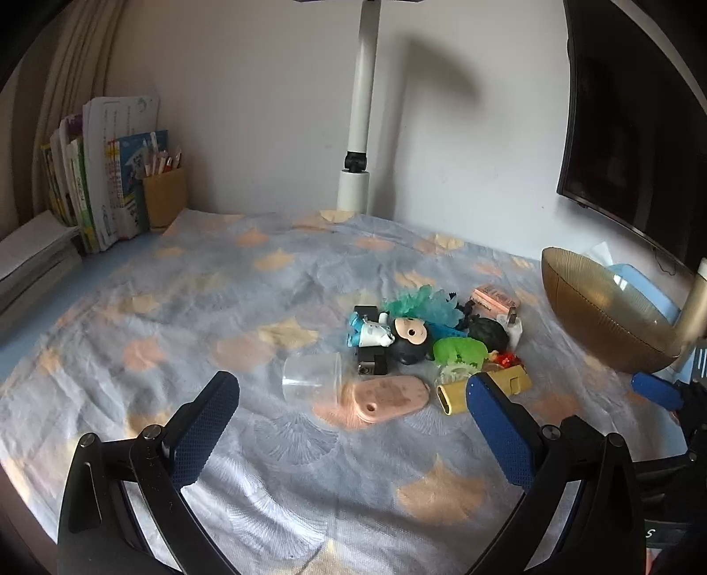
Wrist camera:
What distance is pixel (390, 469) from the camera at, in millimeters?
Around 143 millimeters.
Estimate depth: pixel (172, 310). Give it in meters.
Around 0.249 meters.
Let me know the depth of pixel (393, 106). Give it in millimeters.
Around 383 millimeters.
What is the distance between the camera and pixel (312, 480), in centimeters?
Around 13.3 centimeters.
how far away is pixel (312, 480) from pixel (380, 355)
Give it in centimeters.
Around 11.2 centimeters.
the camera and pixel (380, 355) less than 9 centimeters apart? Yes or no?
No.
